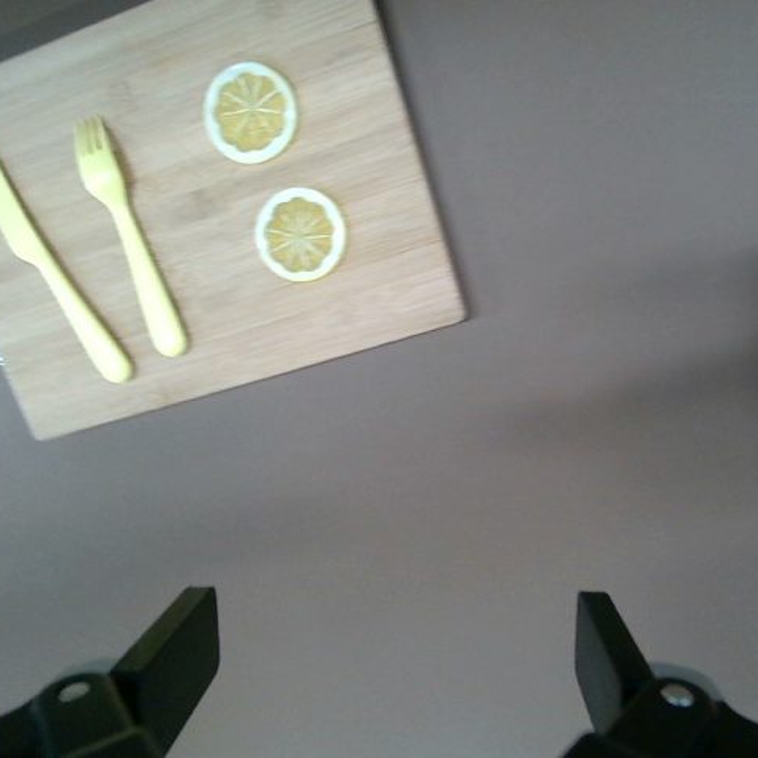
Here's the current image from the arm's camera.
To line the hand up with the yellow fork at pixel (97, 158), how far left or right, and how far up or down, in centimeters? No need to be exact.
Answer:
Go 21 centimeters to the left and 17 centimeters up.
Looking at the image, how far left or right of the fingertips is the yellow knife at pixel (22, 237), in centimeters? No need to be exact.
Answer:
Something like 27 centimeters to the left.
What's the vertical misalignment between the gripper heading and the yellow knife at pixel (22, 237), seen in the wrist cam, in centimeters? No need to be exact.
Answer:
I'd say 13 centimeters up.
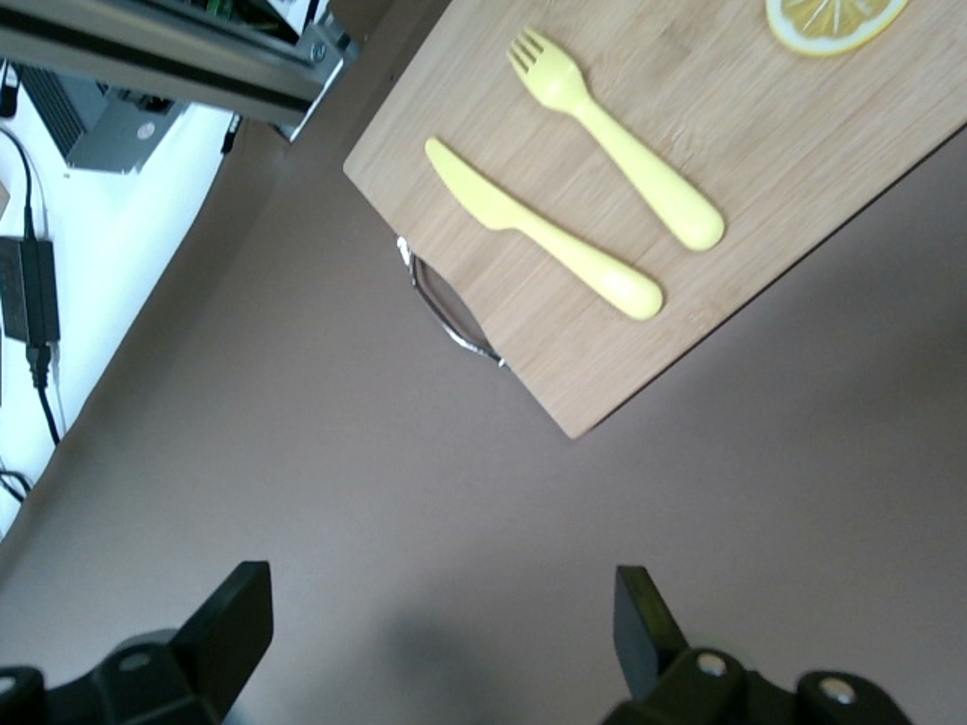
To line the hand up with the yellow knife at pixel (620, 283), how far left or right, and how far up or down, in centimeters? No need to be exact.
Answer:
Go 8 centimeters to the right and 9 centimeters up.
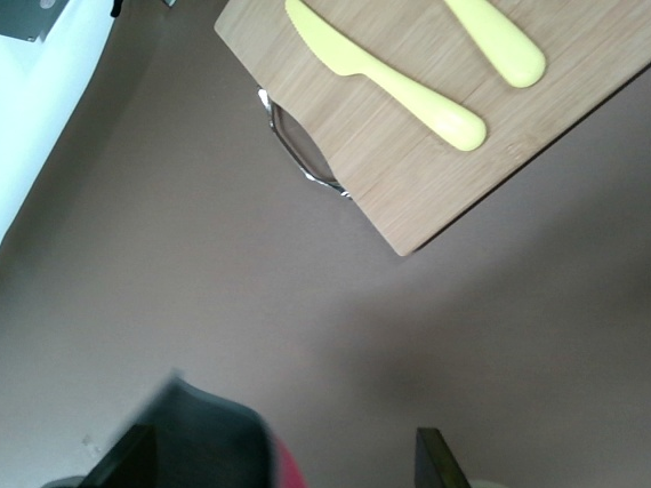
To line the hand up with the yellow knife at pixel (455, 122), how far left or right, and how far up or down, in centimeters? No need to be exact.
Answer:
Go 10 centimeters to the right and 14 centimeters up.
